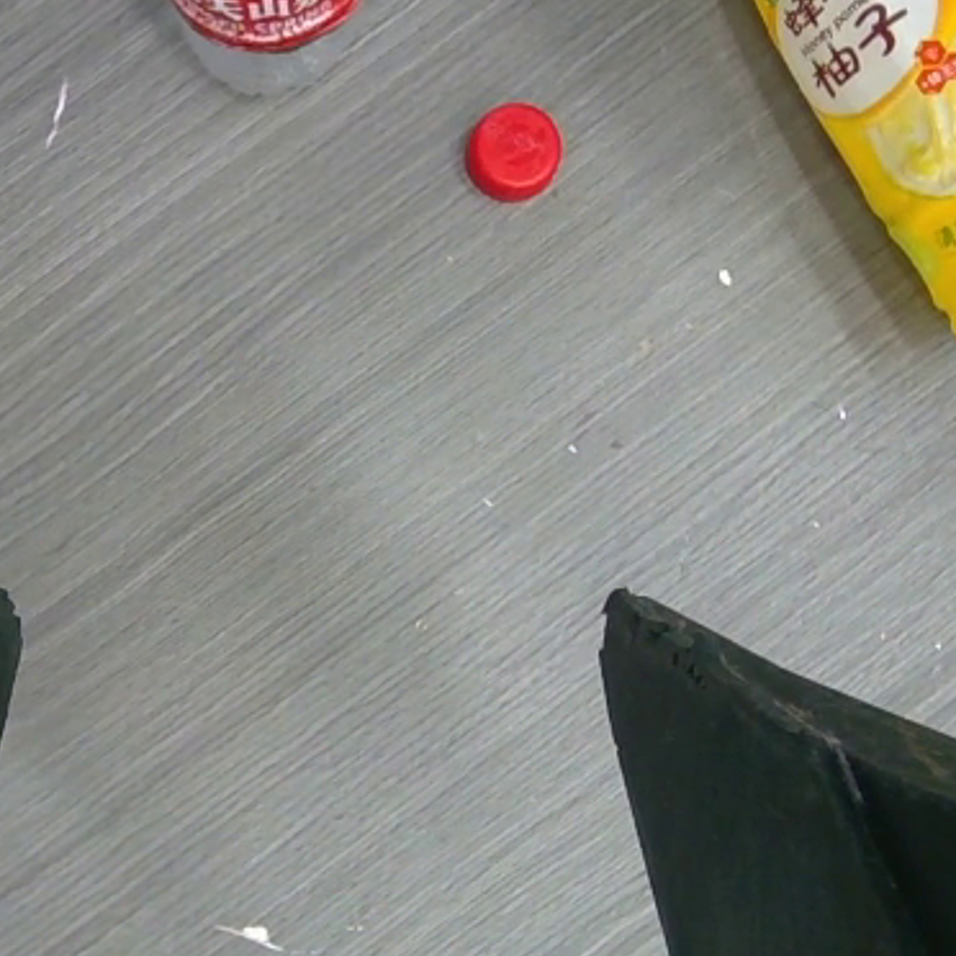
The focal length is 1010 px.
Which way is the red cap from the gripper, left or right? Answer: right
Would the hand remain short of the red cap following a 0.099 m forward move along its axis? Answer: yes
